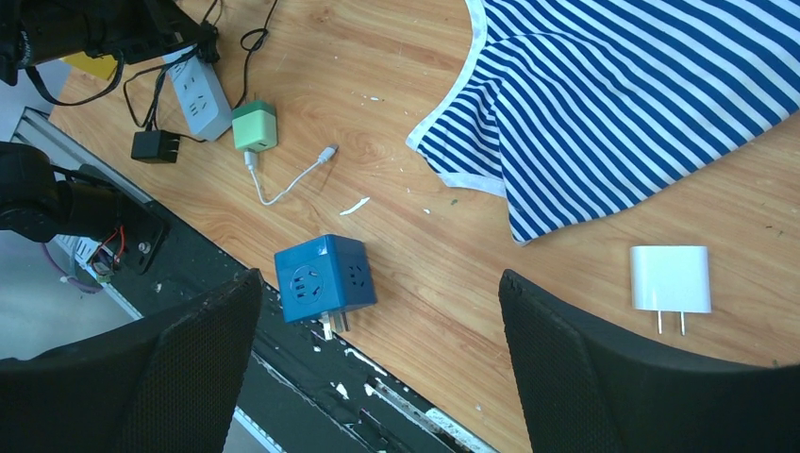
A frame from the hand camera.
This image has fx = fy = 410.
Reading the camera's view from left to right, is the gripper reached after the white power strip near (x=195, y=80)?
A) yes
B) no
A) yes

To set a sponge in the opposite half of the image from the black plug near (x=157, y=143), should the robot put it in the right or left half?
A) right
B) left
A) right

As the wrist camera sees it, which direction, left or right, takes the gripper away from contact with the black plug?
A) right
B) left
A) right

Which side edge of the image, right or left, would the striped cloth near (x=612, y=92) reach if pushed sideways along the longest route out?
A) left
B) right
A) left

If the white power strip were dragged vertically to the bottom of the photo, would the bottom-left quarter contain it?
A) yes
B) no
A) yes

